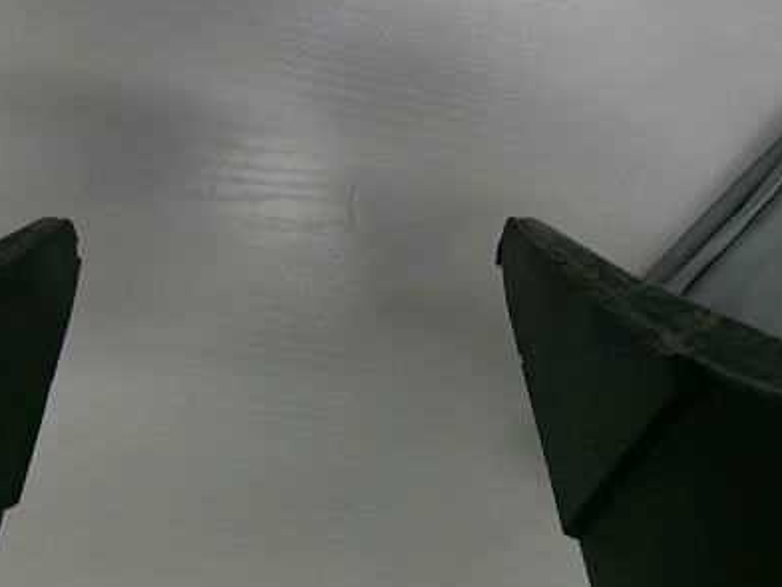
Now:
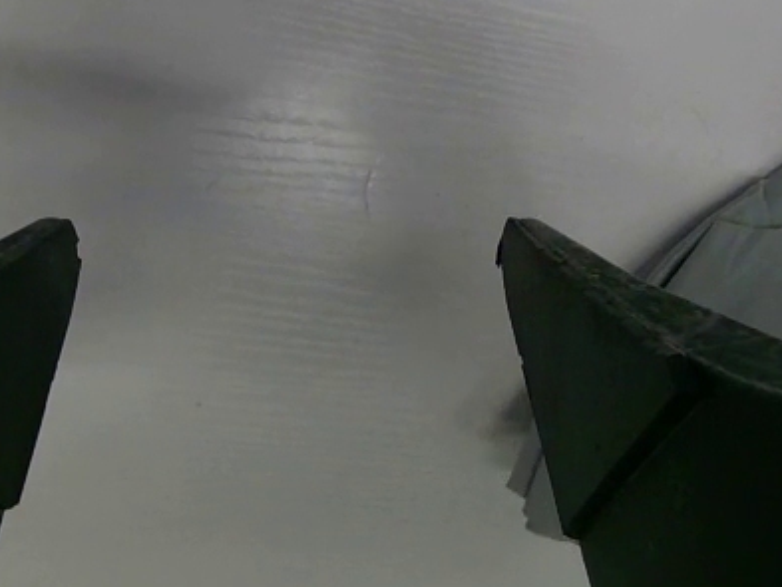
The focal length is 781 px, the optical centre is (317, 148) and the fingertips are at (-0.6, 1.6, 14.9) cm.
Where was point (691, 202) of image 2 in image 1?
[652, 218]
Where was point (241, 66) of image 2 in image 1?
[235, 85]
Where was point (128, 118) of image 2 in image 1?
[128, 133]
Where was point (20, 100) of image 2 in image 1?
[23, 123]
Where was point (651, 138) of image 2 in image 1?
[613, 156]
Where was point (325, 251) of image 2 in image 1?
[316, 257]
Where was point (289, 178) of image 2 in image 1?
[281, 187]
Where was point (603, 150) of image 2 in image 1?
[570, 166]
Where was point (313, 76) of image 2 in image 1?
[303, 93]
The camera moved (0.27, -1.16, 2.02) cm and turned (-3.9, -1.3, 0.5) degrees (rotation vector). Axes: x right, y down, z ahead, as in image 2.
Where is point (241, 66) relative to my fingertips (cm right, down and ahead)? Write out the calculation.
Same point in image 1: (235, 85)
Lens distortion: small
Without the rotation = (235, 85) rotated by (3.9, 1.3, -0.5) degrees = (252, 32)
Disparity in y = 32 - 66 = -34 px
Pixels from centre = 32 - 148 = -116 px
Depth = (focal length * move down - pixels from centre * move ahead) / disparity = (781 * (-1.16) - (-116) * 2.02) / (-34) = (-905.96 - (-234.32)) / (-34) = -671.64 / (-34) = 19.8 cm
Right of the camera = (x - centre x) * depth / focal length = (241 - 317) * 19.8 / 781 = -1.9 cm
Down from the camera = (y - centre y) * depth / focal length = (66 - 148) * 19.8 / 781 = -2.1 cm
From the fingertips = (right, down, depth) - fingertips = (-1.9, -2.1, 19.8) - (-0.6, 1.6, 14.9) = (-1.3, -3.7, 4.9) cm
Between the fingers? no
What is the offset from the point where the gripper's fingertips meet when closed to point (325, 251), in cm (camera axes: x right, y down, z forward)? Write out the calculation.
Same point in image 1: (316, 257)
Lens distortion: small
Without the rotation = (316, 257) rotated by (3.9, 1.3, -0.5) degrees = (334, 203)
Disparity in y = 203 - 251 = -48 px
Pixels from centre = 203 - 148 = 55 px
Depth = (focal length * move down - pixels from centre * move ahead) / disparity = (781 * (-1.16) - 55 * 2.02) / (-48) = (-905.96 - 111.1) / (-48) = -1017.06 / (-48) = 21.2 cm
Right of the camera = (x - centre x) * depth / focal length = (325 - 317) * 21.2 / 781 = 0.2 cm
Down from the camera = (y - centre y) * depth / focal length = (251 - 148) * 21.2 / 781 = 2.8 cm
From the fingertips = (right, down, depth) - fingertips = (0.2, 2.8, 21.2) - (-0.6, 1.6, 14.9) = (0.8, 1.2, 6.3) cm
Between the fingers? no
